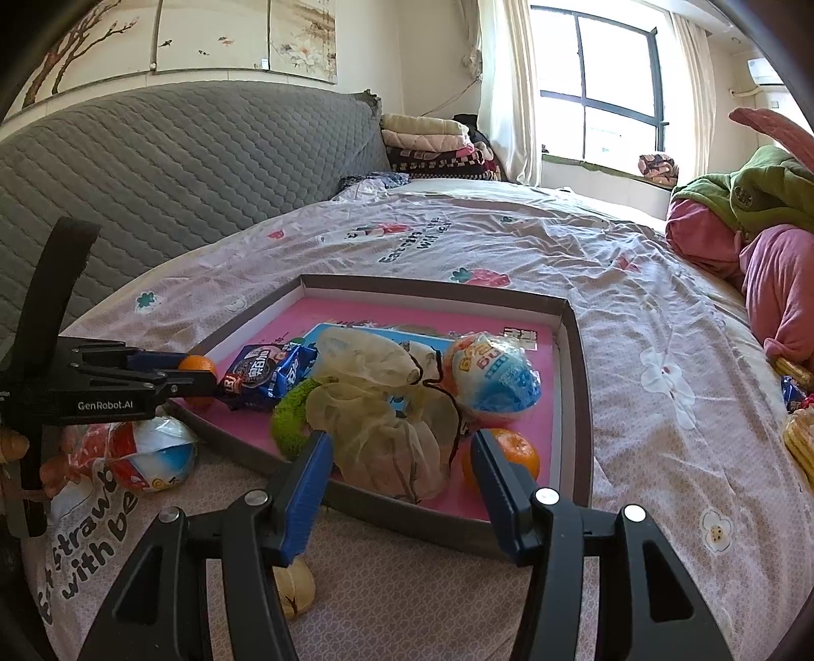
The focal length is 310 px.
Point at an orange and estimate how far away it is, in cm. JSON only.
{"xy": [518, 450], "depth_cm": 13.2}
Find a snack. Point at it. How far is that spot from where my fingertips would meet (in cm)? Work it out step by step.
Where the fingertips would meet: at (406, 442), depth ≈ 12.9 cm
Snack: at (490, 377), depth ≈ 16.0 cm
Forward = object depth − fingertip depth = 16.0 − 12.9 = 3.1 cm
Right of the fingertips ≈ 4.4 cm
Down from the fingertips ≈ -2.5 cm
Distance = √(forward² + right² + down²) = √(3.1² + 4.4² + (-2.5)²) = 5.9 cm
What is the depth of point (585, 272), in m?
0.391
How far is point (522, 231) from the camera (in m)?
0.544
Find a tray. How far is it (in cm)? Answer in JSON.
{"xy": [439, 310], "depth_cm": 30.9}
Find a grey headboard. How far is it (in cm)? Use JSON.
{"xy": [182, 166], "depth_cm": 56.7}
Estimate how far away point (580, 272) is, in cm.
39.1
